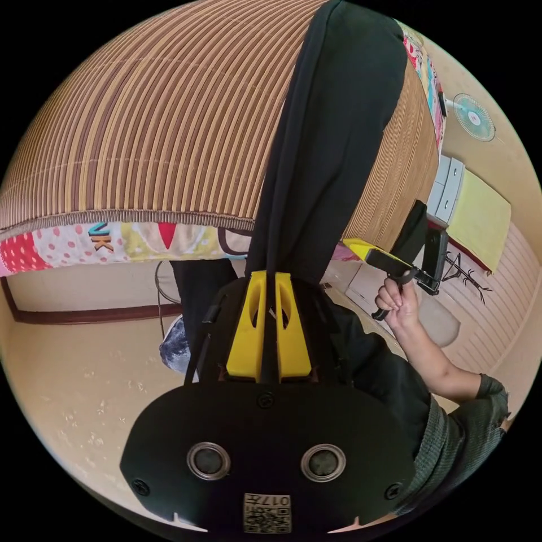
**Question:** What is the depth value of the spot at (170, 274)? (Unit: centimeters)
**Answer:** 92.2

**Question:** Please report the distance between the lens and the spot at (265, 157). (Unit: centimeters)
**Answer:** 14.5

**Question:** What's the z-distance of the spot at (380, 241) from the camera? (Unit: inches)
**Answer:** 19.2

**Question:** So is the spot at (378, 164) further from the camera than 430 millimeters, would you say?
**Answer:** no

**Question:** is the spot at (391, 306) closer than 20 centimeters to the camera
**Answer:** no

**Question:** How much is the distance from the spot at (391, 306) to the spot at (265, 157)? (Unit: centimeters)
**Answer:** 30.9

